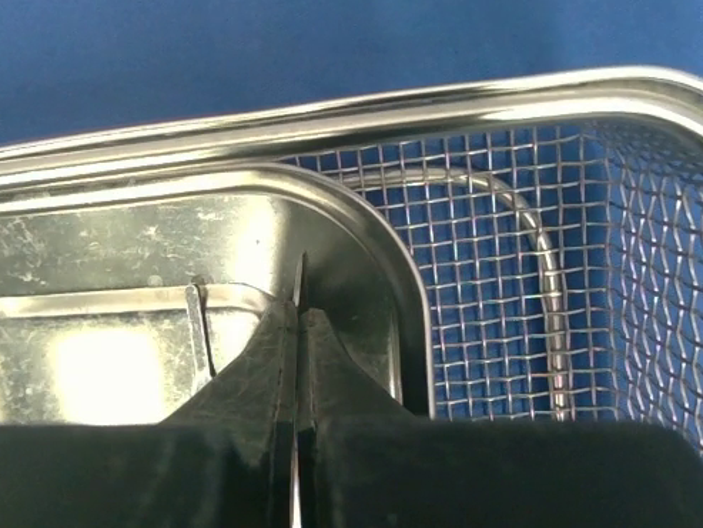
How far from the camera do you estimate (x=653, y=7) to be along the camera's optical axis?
0.137m

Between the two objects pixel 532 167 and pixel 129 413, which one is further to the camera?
pixel 129 413

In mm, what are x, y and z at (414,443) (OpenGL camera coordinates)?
(3, -10, -34)

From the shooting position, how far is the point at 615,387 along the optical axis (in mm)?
153

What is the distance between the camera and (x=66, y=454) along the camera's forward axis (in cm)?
3.2

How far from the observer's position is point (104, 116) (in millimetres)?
151

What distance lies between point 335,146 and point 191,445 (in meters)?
0.057

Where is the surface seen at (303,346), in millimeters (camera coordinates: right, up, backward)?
(-9, -15, -114)

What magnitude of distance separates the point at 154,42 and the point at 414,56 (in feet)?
0.207

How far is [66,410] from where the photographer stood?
0.553 ft

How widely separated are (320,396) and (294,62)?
3.46 inches

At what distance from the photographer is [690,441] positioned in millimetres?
120

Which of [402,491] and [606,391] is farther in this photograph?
[606,391]

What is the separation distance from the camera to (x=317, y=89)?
0.480ft

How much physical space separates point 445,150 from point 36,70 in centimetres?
10.5

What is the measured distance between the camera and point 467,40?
0.141 m

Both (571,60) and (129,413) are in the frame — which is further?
(129,413)

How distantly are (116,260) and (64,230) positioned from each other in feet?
0.051

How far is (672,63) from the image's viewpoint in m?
0.140

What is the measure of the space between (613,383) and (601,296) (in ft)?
0.071

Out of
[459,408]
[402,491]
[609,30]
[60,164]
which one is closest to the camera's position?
[402,491]

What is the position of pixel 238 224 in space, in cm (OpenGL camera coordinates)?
(-2.9, 1.0, -15.4)

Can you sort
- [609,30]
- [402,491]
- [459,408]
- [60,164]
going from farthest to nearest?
[459,408] → [609,30] → [60,164] → [402,491]
